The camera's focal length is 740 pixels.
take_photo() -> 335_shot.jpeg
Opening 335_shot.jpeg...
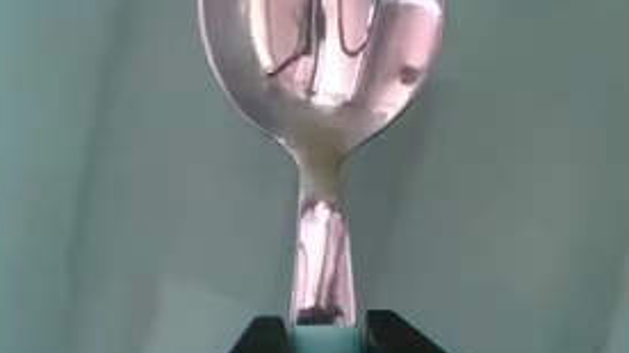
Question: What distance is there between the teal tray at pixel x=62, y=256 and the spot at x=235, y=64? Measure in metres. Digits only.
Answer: 0.080

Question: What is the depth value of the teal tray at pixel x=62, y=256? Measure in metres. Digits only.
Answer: 0.165

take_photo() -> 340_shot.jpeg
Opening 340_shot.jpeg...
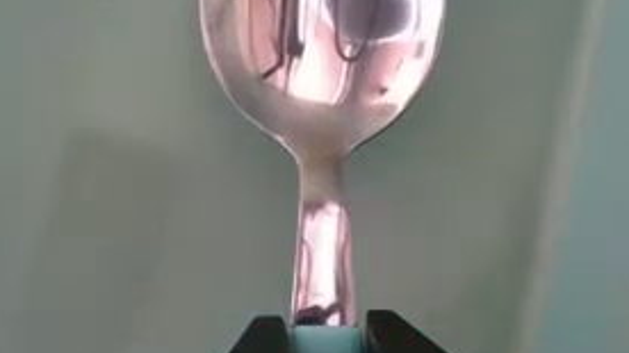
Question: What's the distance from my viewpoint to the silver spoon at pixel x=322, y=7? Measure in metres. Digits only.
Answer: 0.109

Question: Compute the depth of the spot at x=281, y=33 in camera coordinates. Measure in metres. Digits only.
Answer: 0.109

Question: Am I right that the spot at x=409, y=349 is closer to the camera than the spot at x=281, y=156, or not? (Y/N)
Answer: Y

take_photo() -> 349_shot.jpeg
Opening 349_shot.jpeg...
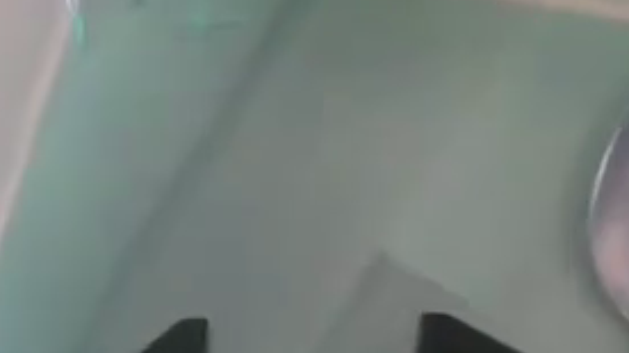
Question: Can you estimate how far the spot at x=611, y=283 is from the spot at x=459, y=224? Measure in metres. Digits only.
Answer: 0.032

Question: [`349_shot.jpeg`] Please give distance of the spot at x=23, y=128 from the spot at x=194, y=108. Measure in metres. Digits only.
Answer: 0.046

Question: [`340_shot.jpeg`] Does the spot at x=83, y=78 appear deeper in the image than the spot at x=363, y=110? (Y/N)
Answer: Y

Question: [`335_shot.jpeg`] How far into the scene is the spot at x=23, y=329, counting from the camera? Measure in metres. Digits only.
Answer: 0.168

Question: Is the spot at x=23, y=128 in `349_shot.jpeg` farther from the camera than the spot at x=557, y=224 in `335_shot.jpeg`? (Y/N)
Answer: Y

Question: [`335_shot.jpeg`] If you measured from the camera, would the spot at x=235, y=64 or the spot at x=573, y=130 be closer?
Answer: spot at x=235, y=64

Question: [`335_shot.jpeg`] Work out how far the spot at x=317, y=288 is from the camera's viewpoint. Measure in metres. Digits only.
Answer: 0.105

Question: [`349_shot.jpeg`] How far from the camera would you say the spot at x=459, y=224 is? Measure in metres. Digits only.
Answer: 0.161

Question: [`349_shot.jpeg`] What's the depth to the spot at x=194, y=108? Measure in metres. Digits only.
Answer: 0.176

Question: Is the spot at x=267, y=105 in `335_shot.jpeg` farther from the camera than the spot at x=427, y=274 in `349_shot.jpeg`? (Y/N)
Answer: N

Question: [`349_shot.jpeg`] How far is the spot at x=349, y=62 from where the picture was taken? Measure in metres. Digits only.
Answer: 0.172

